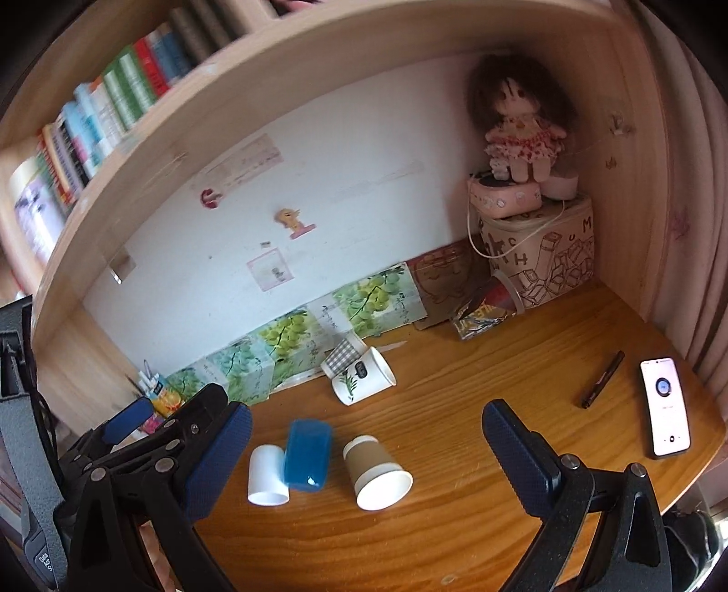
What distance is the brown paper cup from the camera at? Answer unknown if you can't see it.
29.1 cm

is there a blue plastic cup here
yes

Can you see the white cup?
yes

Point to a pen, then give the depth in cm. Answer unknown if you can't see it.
column 603, row 380, 27.8 cm

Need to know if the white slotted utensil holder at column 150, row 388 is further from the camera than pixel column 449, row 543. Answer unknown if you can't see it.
unknown

